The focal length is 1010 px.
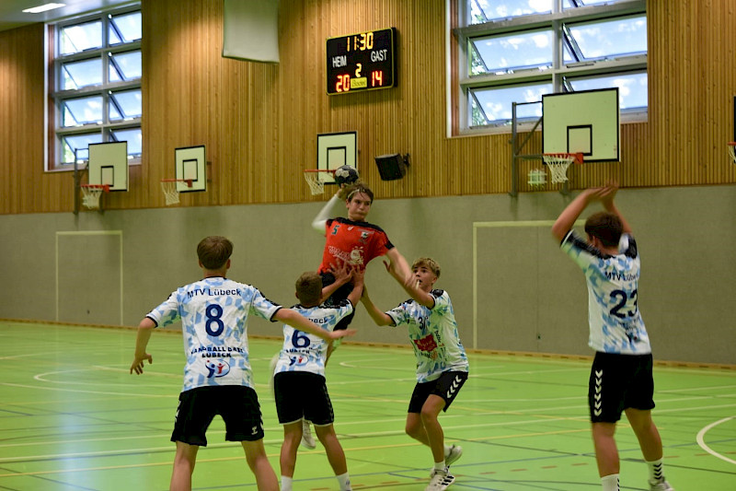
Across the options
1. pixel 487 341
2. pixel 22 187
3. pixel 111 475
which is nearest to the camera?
pixel 111 475

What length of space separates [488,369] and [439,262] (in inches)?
154

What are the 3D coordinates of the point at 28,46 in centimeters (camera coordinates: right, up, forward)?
(-990, 579, 2928)

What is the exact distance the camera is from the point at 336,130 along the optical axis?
70.5ft

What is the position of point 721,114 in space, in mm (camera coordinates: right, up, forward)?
(5780, 2135, 16422)

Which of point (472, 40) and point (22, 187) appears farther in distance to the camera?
point (22, 187)

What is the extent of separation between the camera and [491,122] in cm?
2022

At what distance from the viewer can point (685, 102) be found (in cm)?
1680

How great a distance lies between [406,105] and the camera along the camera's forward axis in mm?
20422

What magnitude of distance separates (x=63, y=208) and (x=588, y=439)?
2132 centimetres

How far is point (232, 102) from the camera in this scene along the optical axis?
2355 centimetres

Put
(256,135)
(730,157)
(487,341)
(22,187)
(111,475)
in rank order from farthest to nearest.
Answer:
(22,187), (256,135), (487,341), (730,157), (111,475)

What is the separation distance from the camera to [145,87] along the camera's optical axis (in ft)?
84.2

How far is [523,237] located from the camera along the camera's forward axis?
18.8 meters

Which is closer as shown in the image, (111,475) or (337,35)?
(111,475)

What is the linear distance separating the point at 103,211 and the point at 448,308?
2067 cm

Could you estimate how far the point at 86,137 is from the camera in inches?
1115

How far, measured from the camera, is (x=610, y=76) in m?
18.7

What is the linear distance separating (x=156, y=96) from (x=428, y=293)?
1927 centimetres

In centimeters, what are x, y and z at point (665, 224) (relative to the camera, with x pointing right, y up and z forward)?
(503, 36, 1700)

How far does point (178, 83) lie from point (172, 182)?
2462mm

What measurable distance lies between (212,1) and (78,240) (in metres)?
7.85

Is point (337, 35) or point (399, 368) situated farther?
point (337, 35)
